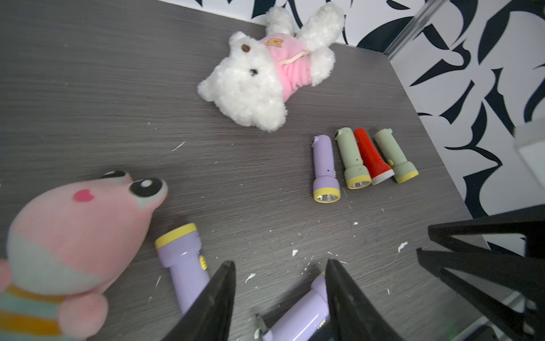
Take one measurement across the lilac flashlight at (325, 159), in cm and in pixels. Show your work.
True size ≈ 12.2 cm
Edges: (324, 134), (327, 203)
Size in the image = sqrt((327 - 324)^2 + (203 - 134)^2) = 69 px
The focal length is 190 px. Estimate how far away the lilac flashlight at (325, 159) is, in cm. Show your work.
Distance from the camera = focal length * true size / size in the image = 190 * 12.2 / 69 = 33.6 cm
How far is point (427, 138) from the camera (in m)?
0.568
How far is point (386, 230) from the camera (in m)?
0.379
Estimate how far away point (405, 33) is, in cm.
65.8
